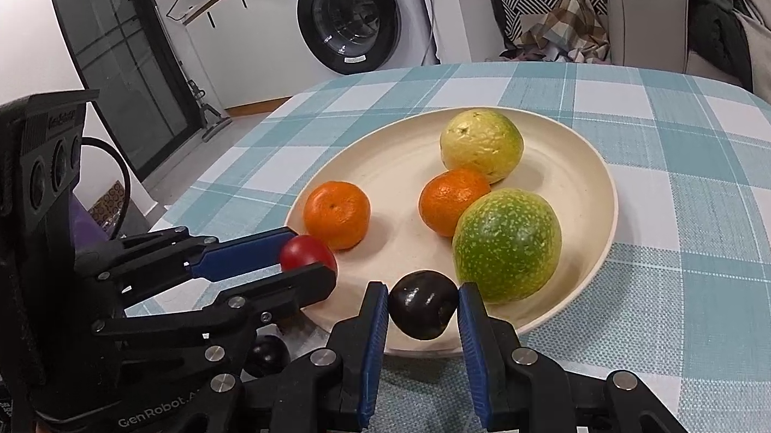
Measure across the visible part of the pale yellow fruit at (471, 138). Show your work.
True span ≈ 5.2 cm
Opposite edges: (443, 129), (522, 156)
Span in the image = √((522 - 443)² + (156 - 129)²) = 83 px
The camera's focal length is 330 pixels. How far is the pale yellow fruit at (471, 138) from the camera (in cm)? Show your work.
Depth = focal length × true span / span in the image = 330 × 5.2 / 83 = 20.7 cm
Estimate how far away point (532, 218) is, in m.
0.131
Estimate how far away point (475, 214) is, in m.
0.140
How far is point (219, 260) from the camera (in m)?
0.144
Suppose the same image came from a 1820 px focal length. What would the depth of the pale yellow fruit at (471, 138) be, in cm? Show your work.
Depth = focal length × true span / span in the image = 1820 × 5.2 / 83 = 114.0 cm
